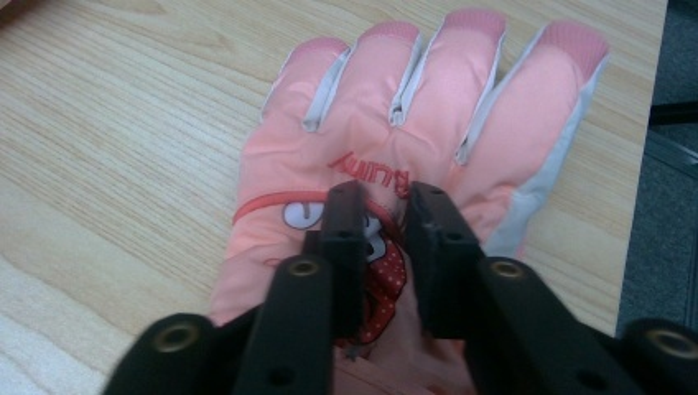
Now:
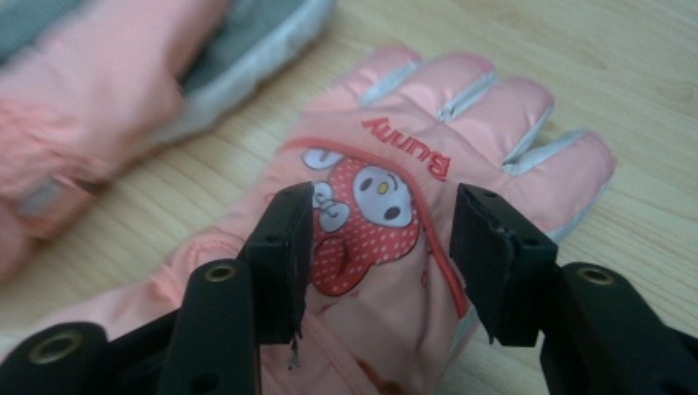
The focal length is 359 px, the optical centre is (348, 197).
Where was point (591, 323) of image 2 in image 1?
on the gripper
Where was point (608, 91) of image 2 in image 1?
hidden
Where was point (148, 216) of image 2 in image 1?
out of view
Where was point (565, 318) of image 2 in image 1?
on the gripper
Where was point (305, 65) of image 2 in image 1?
[18, 29]
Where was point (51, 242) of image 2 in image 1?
out of view
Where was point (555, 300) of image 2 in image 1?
on the gripper
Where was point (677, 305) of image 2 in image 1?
hidden
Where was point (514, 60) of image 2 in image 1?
[291, 21]
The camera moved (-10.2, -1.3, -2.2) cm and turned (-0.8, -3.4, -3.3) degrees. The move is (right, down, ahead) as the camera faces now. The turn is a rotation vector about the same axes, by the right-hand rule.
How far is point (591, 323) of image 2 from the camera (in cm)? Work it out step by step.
Same point in image 1: it moves with the camera, so can't triangulate
Depth ≈ 5.4 cm
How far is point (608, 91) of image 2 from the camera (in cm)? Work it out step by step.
Same point in image 1: hidden, so can't triangulate
Depth ≈ 19.1 cm
